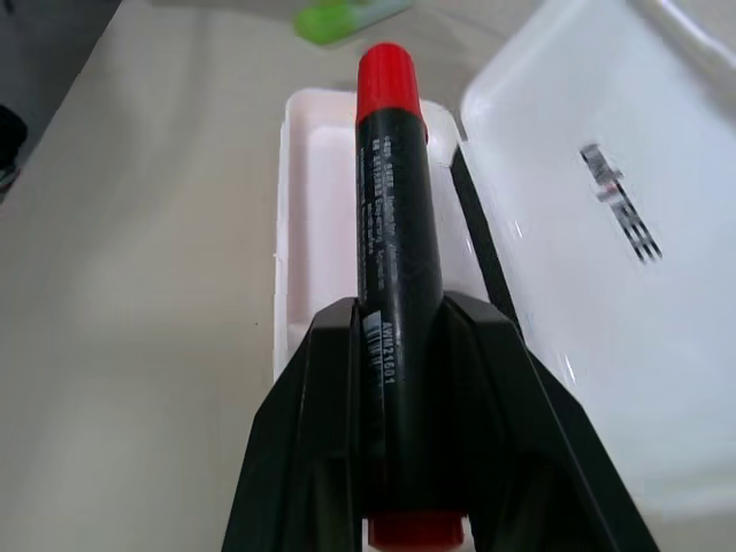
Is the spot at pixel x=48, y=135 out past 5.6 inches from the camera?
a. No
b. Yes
b
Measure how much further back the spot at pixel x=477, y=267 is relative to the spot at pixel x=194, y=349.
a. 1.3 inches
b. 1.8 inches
b
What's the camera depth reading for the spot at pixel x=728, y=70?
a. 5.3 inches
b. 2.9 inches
a
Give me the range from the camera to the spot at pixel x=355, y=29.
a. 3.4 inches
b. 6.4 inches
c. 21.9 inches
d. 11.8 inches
d
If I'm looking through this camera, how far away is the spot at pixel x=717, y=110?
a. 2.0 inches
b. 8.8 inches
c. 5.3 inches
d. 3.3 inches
c
